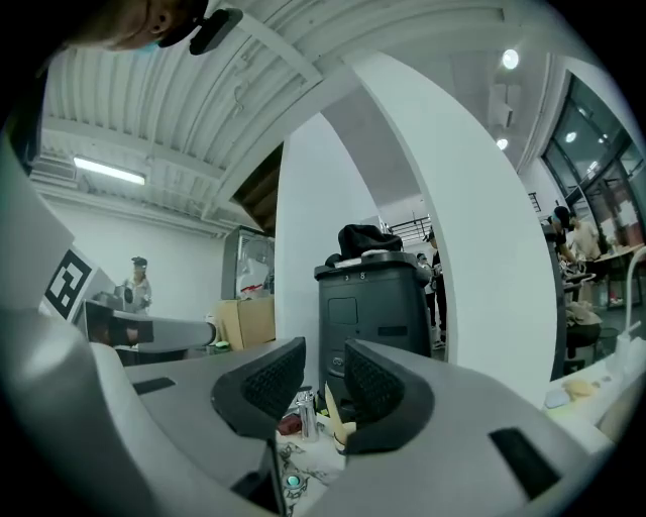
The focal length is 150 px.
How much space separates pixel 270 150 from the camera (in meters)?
1.323

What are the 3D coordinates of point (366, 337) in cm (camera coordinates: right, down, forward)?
(18.3, 32.3, 59.4)

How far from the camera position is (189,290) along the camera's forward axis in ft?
7.546

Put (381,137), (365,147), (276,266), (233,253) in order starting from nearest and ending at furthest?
(276,266), (233,253), (381,137), (365,147)

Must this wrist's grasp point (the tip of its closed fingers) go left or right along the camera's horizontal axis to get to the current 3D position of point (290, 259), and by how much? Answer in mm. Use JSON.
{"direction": "left", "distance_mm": 201}

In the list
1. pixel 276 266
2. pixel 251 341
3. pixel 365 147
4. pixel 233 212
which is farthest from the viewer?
pixel 365 147

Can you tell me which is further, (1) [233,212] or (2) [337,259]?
(1) [233,212]

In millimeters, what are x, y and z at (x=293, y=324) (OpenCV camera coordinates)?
(-179, 370, 846)

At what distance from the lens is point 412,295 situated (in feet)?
1.862

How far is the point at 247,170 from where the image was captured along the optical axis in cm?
152.2

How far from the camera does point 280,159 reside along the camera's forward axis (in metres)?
1.595

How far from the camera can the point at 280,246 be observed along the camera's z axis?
928mm

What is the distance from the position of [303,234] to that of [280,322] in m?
0.605

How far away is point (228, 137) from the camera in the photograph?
49.44 inches

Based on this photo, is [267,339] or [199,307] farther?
[199,307]

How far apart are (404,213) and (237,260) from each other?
19.440ft

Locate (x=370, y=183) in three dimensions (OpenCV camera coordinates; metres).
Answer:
(1.721, -2.858, 5.059)

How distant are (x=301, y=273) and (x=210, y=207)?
2.144m

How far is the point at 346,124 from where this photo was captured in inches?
130.87

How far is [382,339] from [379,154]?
526.1cm

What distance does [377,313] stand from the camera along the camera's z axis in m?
0.595

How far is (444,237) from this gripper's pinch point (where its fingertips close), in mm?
283

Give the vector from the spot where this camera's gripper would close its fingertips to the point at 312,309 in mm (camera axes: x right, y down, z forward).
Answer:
(-69, 270, 891)

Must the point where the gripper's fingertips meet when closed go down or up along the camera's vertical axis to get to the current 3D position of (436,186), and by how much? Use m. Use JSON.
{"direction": "up", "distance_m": 0.208}

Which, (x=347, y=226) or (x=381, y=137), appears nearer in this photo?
(x=347, y=226)

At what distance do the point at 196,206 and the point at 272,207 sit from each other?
1.519 m

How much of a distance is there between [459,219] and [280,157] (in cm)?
197.6
